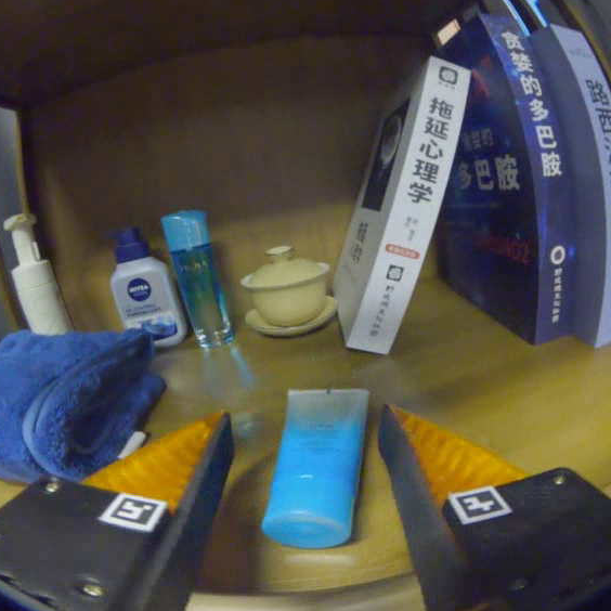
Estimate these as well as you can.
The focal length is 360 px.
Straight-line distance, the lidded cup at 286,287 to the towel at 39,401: 206 mm.
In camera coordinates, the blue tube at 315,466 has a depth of 113 mm.
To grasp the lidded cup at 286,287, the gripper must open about 69 mm.
